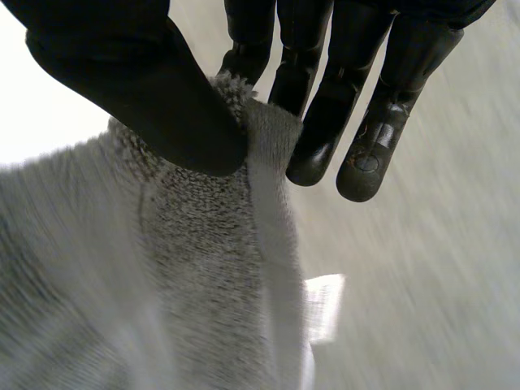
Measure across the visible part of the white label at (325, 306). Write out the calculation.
Actual span ≈ 13.5 cm
Edge pixels: (324, 275), (328, 342)
Span in the image = √((328 − 324)² + (342 − 275)²) = 67 px
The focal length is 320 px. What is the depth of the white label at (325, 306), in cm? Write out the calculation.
Distance from the camera = focal length × actual span / span in the image = 320 × 13.5 / 67 = 64.5 cm
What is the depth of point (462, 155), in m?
0.520
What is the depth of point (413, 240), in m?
0.556
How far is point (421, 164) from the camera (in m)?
0.538
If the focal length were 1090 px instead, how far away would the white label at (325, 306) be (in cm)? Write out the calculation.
Distance from the camera = focal length × actual span / span in the image = 1090 × 13.5 / 67 = 219.6 cm
